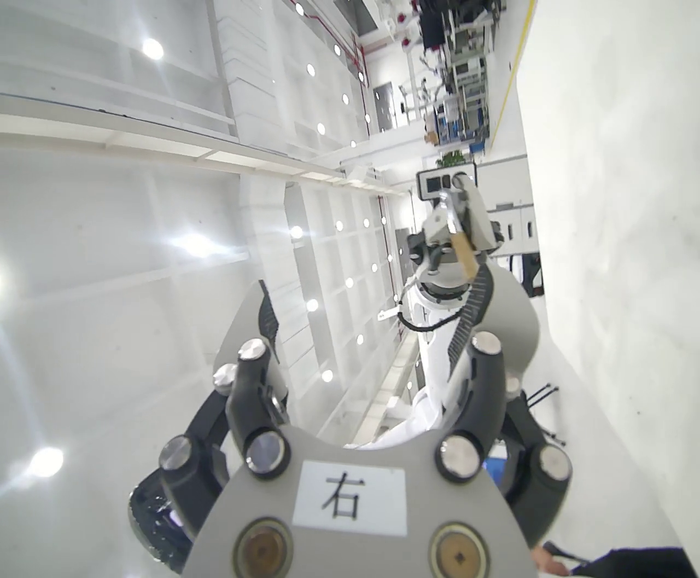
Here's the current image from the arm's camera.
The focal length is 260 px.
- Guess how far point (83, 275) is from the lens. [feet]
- 7.9 ft
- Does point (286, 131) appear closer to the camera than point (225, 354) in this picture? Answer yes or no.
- no
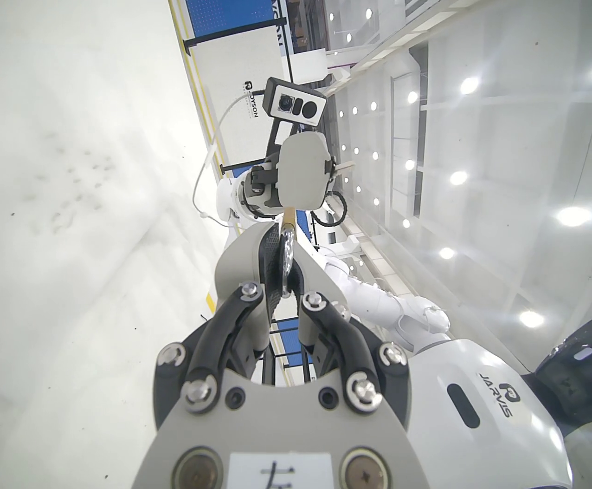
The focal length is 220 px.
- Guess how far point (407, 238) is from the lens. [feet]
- 17.3 ft
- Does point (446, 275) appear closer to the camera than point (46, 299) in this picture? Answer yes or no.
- no
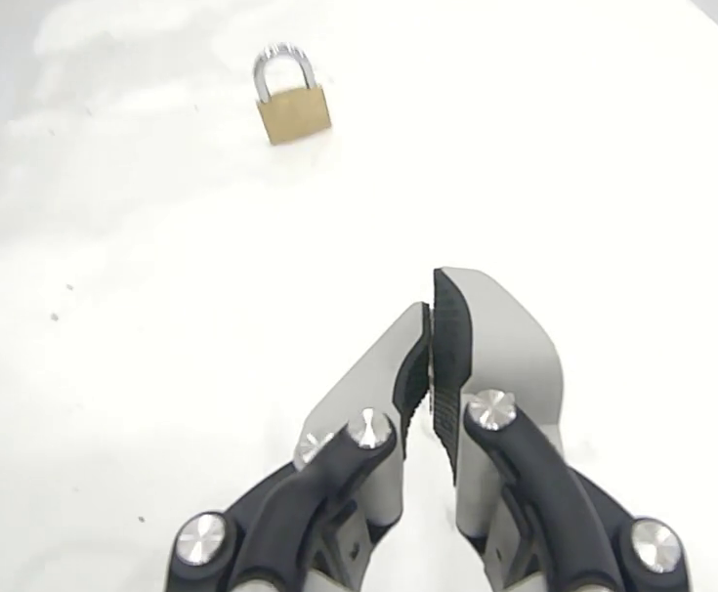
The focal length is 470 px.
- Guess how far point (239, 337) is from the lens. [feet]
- 0.9 ft
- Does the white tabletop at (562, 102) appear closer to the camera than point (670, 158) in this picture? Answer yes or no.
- no
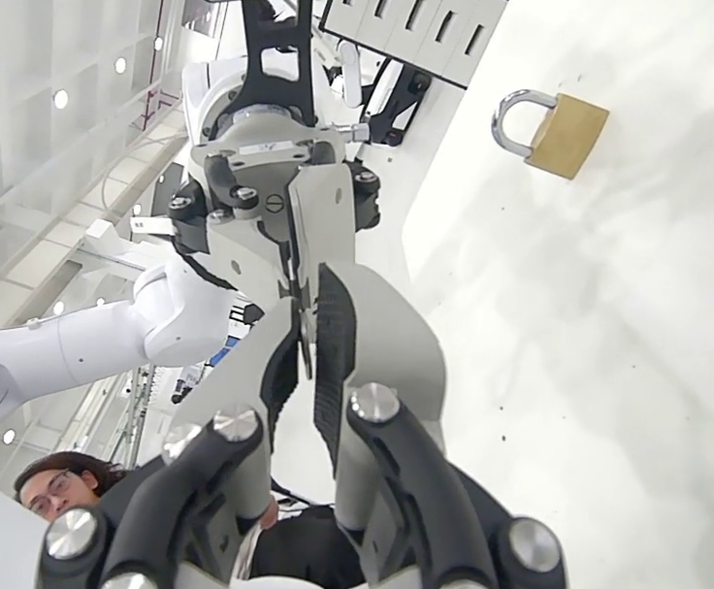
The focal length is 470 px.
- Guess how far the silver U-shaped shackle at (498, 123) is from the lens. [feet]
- 1.0 ft
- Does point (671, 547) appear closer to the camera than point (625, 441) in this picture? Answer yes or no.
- yes
